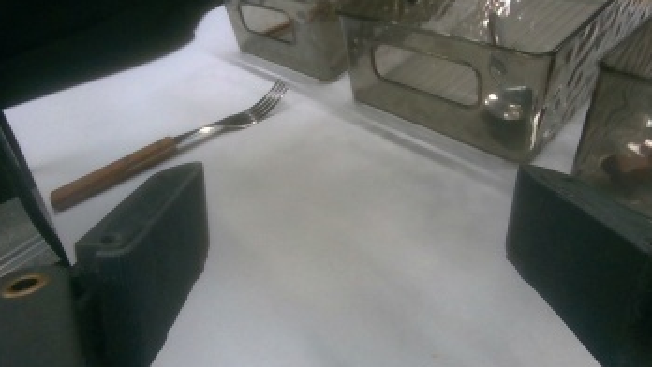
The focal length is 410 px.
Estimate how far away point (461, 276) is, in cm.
20.4
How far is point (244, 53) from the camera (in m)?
0.45
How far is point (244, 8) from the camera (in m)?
0.40
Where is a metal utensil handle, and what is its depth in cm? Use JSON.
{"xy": [105, 176], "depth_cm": 31.0}
